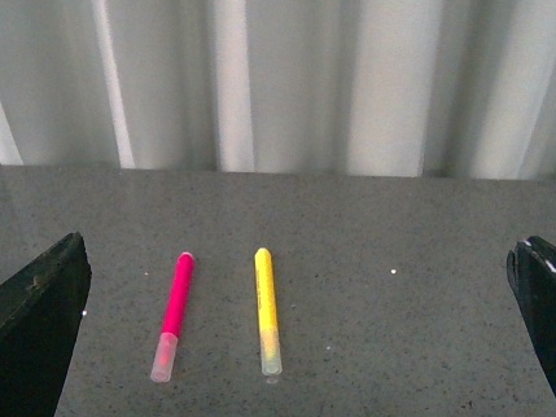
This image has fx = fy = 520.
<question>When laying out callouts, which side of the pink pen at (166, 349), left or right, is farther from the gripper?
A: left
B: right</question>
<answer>A: left</answer>
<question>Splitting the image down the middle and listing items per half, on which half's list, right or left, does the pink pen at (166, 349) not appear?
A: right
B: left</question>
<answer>A: right</answer>
